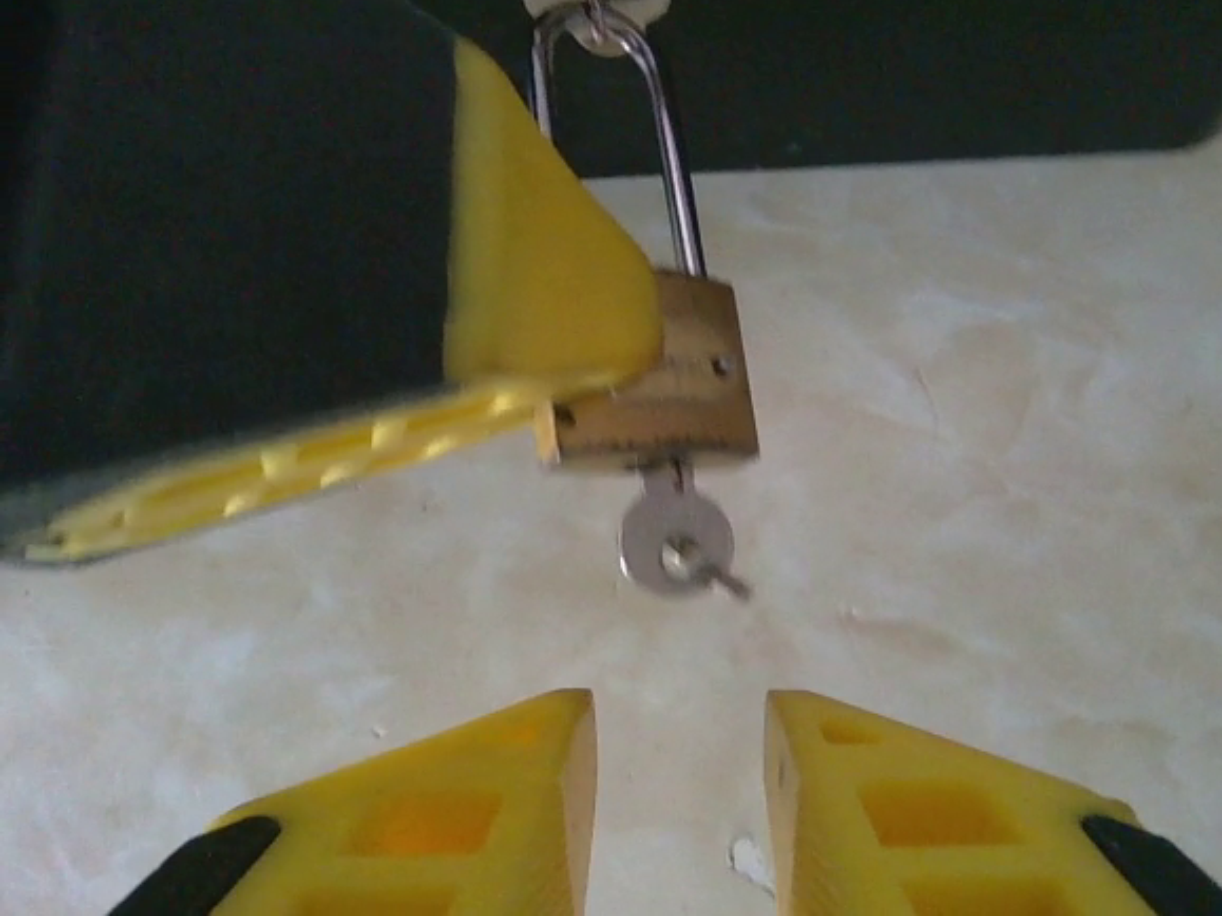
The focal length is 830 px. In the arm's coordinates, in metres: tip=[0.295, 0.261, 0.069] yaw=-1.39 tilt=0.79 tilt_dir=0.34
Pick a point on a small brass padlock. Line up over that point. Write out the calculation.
Small brass padlock: at (686, 410)
Where the gripper would land: (730, 719)
Offset right in the image: about 0.001 m
Offset up in the image: about 0.037 m
Image right, in the arm's axes = (cos(yaw), sin(yaw)) = (cos(-1.39), sin(-1.39)) = (0.180, -0.984)
Image up, in the arm's axes = (-sin(yaw), cos(yaw)) = (0.984, 0.180)
Move = offset right * image right + offset up * image up = 0.001 * (0.180, -0.984) + 0.037 * (0.984, 0.180) = (0.037, 0.006) m
Goal = tip + move = (0.295, 0.261) + (0.037, 0.006) = (0.332, 0.267) m
Distance to move = sqrt(0.037^2 + 0.006^2) = 0.037 m
Lined up before moving (within 0.02 m)? 0.037 >= 0.02, so no
